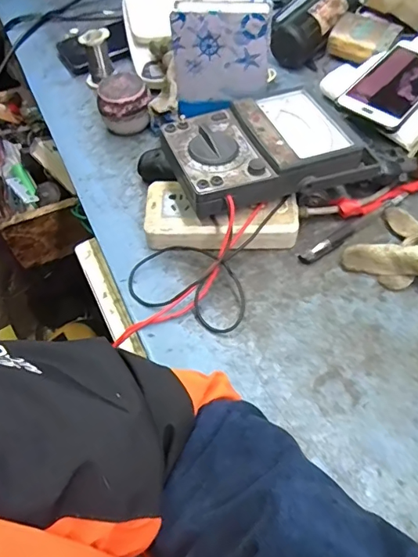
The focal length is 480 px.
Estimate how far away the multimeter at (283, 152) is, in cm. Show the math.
Endpoints: (175, 176), (357, 132)
True span ~ 18.3 cm
Span in pixels = sqrt((357 - 175)**2 + (176 - 132)**2) = 187 px
Depth = focal length * true span / span in pixels = 480 * 18.3 / 187 = 47.0 cm
